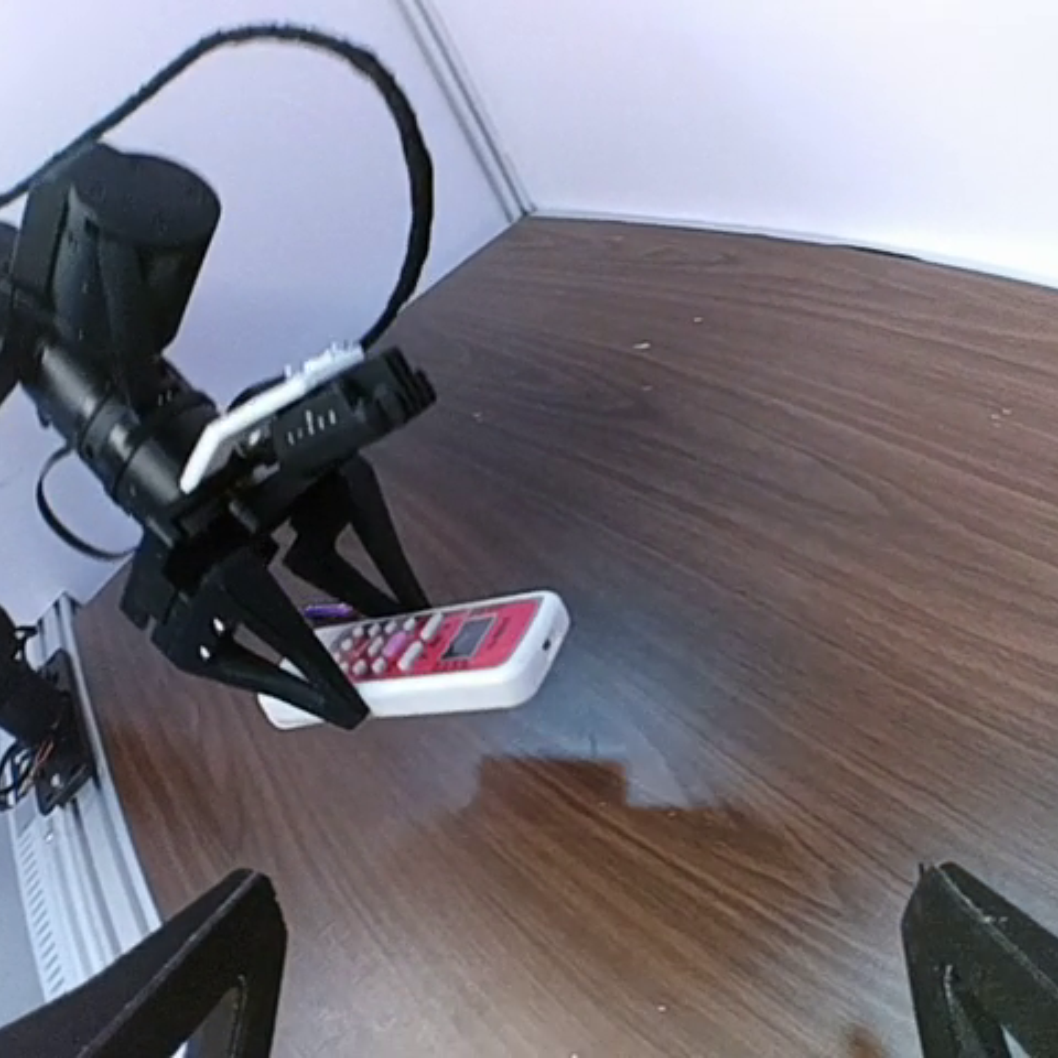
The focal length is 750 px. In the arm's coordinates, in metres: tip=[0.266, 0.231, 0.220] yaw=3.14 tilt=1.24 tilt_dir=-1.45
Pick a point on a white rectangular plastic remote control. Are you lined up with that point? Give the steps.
White rectangular plastic remote control: pixel (468, 655)
Going straight down, the gripper lands at: (792, 1043)
Offset right in the image ≈ -0.075 m
Offset up in the image ≈ 0.123 m
Image right, in the arm's axes = (cos(yaw), sin(yaw)) = (cos(3.14), sin(3.14)) = (-1.000, 0.002)
Image up, in the arm's axes = (-sin(yaw), cos(yaw)) = (-0.002, -1.000)
Move = offset right · image right + offset up · image up = -0.075 · (-1.000, 0.002) + 0.123 · (-0.002, -1.000) = (0.075, -0.123) m
Goal = tip + move = (0.266, 0.231) + (0.075, -0.123) = (0.341, 0.108) m
Distance to move = √(0.075² + (-0.123)²) = 0.144 m
Lined up (within 0.02 m)? 0.144 ≥ 0.02, so no
